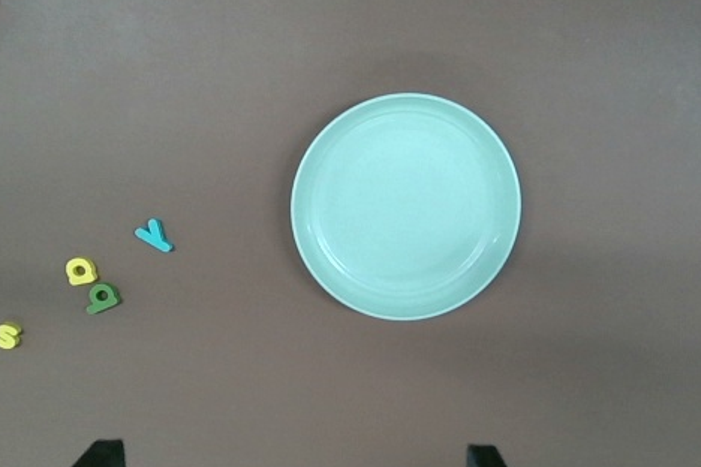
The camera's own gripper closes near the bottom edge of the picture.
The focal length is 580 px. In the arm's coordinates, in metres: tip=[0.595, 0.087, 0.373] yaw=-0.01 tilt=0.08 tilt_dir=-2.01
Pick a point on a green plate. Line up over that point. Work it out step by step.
Green plate: pixel (406, 198)
Where the gripper would land: (336, 237)
Offset right in the picture: about 0.063 m
Offset up in the picture: about 0.036 m
Picture right, in the arm's axes = (cos(yaw), sin(yaw)) = (cos(-0.01), sin(-0.01)) = (1.000, -0.010)
Picture up, in the arm's axes = (-sin(yaw), cos(yaw)) = (0.010, 1.000)
Move = offset right * picture right + offset up * picture up = 0.063 * (1.000, -0.010) + 0.036 * (0.010, 1.000) = (0.063, 0.035) m
Goal = tip + move = (0.595, 0.087) + (0.063, 0.035) = (0.658, 0.122) m
Length of the move = sqrt(0.063^2 + 0.035^2) = 0.072 m
Already lined up (within 0.02 m)? 0.072 >= 0.02, so no
